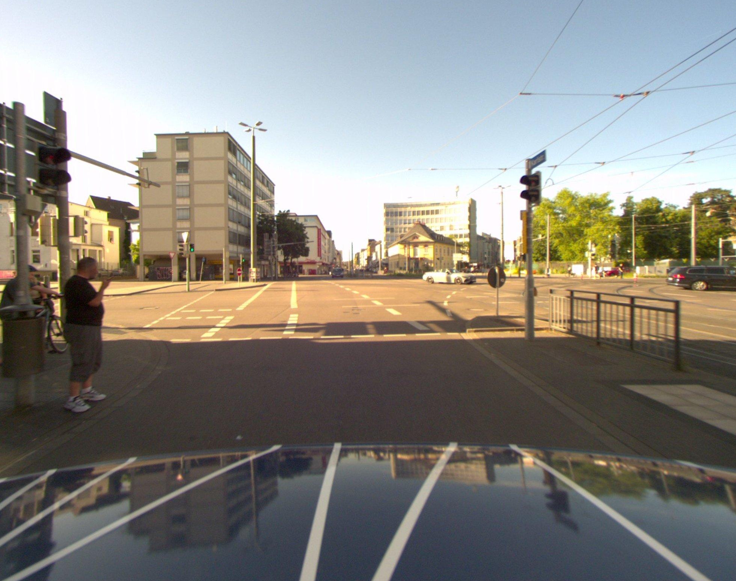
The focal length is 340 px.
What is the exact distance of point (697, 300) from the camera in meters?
15.9

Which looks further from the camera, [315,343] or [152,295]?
[152,295]

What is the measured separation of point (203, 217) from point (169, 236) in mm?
5284

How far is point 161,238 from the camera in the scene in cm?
4267

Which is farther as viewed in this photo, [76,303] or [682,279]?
[682,279]

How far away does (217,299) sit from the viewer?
692 inches

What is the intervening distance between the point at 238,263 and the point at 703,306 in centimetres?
4561

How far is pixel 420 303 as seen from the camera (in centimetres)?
1488

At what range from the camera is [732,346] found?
7482 mm

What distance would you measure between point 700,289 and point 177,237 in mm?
49701

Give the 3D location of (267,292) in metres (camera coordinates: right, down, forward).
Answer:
(-6.50, 0.11, 21.18)

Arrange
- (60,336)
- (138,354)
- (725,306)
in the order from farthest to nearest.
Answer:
(725,306) → (138,354) → (60,336)

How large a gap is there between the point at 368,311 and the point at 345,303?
267cm

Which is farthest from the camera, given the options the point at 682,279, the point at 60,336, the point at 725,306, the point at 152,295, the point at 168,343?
the point at 682,279

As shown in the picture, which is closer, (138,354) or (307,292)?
(138,354)

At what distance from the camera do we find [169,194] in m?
42.3

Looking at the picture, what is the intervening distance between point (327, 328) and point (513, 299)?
10073 mm

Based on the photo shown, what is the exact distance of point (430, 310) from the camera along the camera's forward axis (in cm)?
1272

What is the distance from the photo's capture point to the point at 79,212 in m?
47.1

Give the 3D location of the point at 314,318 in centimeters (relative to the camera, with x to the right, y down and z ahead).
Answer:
(-182, 92, 1115)

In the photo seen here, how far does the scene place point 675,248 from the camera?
282ft

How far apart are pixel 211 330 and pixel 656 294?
20.9 metres

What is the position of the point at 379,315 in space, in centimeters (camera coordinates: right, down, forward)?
(29, 82, 1163)
